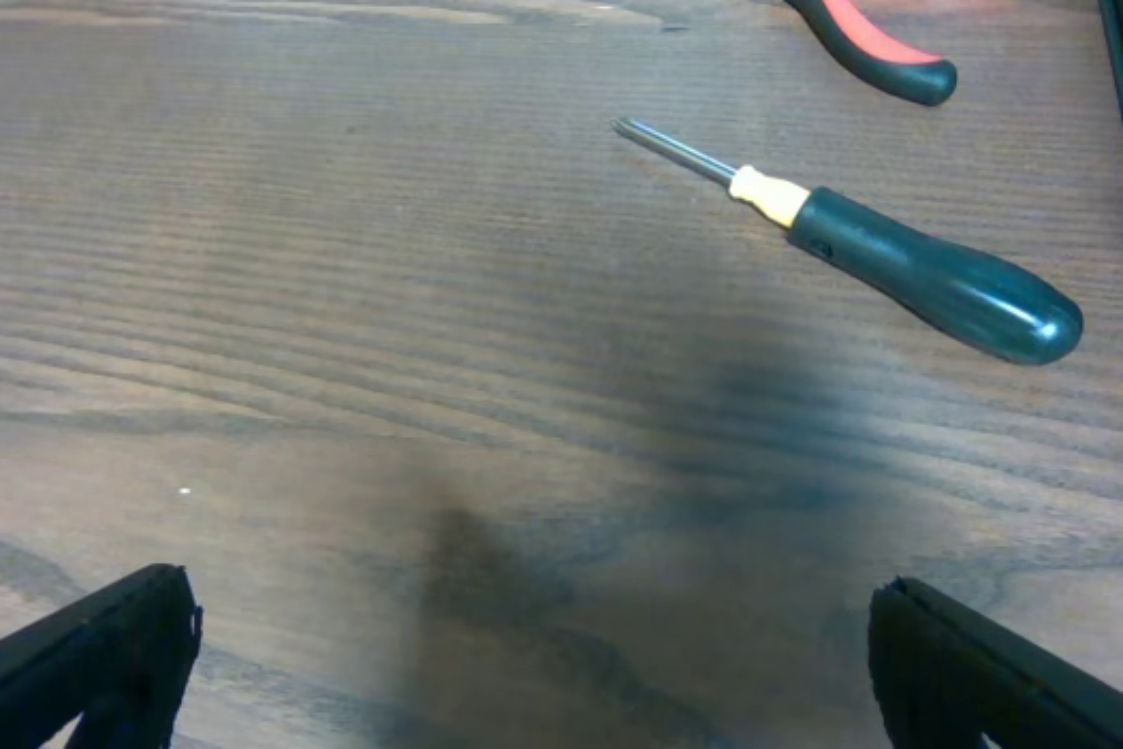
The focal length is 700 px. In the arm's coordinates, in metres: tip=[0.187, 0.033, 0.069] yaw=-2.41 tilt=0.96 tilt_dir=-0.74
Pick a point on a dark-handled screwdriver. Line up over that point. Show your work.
Dark-handled screwdriver: at (961, 289)
Where the gripper would land: (576, 668)
Gap right in the image ~ 0.104 m
Gap up in the image ~ 0.089 m
Image right, in the arm's axes = (cos(yaw), sin(yaw)) = (cos(-2.41), sin(-2.41)) = (-0.744, -0.668)
Image up, in the arm's axes = (-sin(yaw), cos(yaw)) = (0.668, -0.744)
Move = gap right * image right + gap up * image up = 0.104 * (-0.744, -0.668) + 0.089 * (0.668, -0.744) = (-0.018, -0.136) m
Goal = tip + move = (0.187, 0.033) + (-0.018, -0.136) = (0.169, -0.103) m
Distance to move = sqrt((-0.018)**2 + (-0.136)**2) = 0.137 m
Lined up before moving (within 0.02 m)? 0.137 >= 0.02, so no
